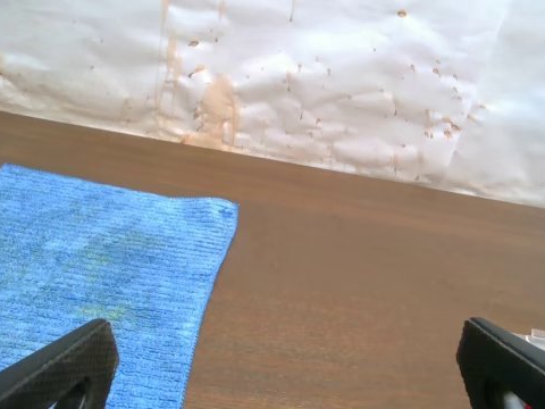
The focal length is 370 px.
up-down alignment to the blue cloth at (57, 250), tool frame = down 120 mm
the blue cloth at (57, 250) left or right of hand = left
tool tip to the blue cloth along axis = 208 mm
